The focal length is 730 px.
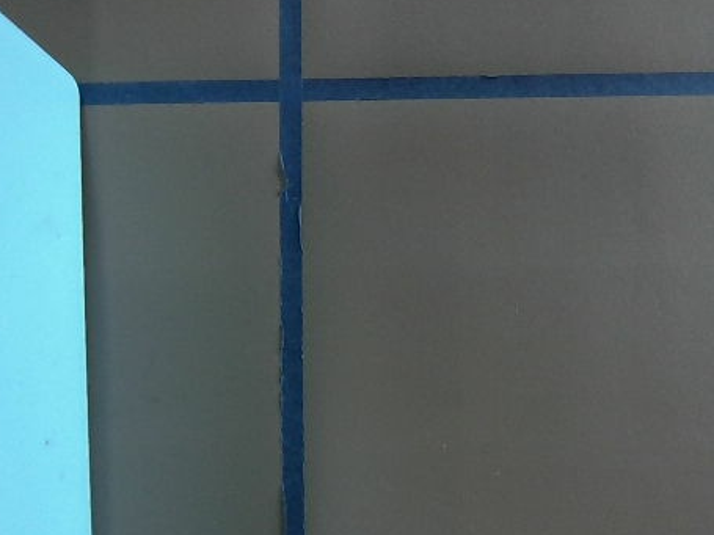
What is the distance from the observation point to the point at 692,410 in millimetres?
315

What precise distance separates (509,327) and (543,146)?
0.272 feet

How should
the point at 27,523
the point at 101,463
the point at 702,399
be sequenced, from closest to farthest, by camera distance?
the point at 27,523, the point at 702,399, the point at 101,463

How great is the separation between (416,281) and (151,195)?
0.416ft

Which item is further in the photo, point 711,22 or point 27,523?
point 711,22

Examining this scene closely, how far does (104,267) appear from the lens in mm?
338

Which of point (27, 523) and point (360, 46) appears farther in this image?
point (360, 46)

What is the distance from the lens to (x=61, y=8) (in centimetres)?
34.3

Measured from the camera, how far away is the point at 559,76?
0.324m

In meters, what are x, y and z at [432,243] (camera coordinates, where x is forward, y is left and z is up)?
(0.327, -0.034, 0.011)

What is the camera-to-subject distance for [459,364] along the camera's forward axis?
1.065ft

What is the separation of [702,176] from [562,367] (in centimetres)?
10.6

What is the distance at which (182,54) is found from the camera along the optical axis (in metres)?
0.338

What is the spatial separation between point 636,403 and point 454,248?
0.108 metres

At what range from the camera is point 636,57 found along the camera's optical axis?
1.054 feet

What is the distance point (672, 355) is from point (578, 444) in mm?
58

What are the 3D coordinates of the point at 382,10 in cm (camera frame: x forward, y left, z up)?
(33.1, -1.2, 11.6)

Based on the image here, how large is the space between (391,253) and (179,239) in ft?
0.316

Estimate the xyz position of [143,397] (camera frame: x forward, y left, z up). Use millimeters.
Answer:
(335, 97, -59)

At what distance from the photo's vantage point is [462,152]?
327mm

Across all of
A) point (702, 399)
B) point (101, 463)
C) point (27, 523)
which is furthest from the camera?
point (101, 463)

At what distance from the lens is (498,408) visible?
0.323 meters
